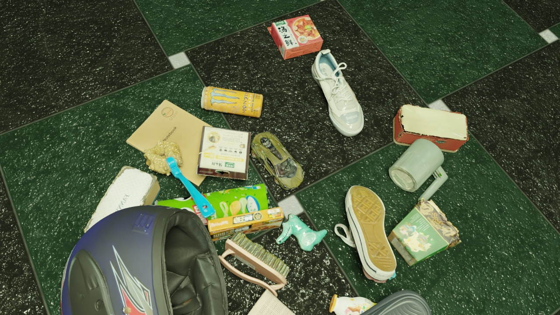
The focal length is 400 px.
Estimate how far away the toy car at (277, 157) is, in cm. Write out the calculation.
Edge pixels: (255, 135), (298, 186)
Physical size: about 15.6 cm
Size in the image = sqrt((298 - 255)^2 + (186 - 135)^2) = 67 px
Distance = focal length * physical size / size in the image = 400 * 15.6 / 67 = 93.1 cm
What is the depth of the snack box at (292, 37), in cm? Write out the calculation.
Edge pixels: (274, 41), (317, 30)
Physical size: about 12.5 cm
Size in the image = sqrt((317 - 274)^2 + (41 - 30)^2) = 44 px
Distance = focal length * physical size / size in the image = 400 * 12.5 / 44 = 113.6 cm
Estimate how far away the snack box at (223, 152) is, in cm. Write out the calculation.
Edge pixels: (199, 150), (249, 156)
Physical size: about 11.4 cm
Size in the image = sqrt((249 - 199)^2 + (156 - 150)^2) = 50 px
Distance = focal length * physical size / size in the image = 400 * 11.4 / 50 = 91.2 cm
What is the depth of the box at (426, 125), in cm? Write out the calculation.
Edge pixels: (393, 122), (467, 134)
Physical size: about 18.8 cm
Size in the image = sqrt((467 - 393)^2 + (134 - 122)^2) = 75 px
Distance = focal length * physical size / size in the image = 400 * 18.8 / 75 = 100.3 cm
